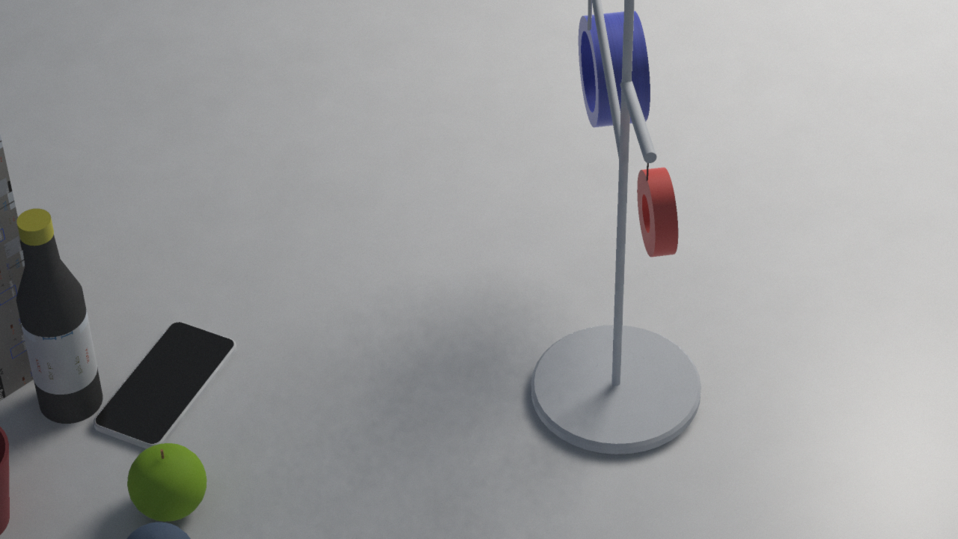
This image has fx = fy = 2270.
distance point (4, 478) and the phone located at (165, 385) 0.21m.
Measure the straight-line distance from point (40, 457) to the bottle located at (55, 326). 0.14m.
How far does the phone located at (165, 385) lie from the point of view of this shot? 2.15m.
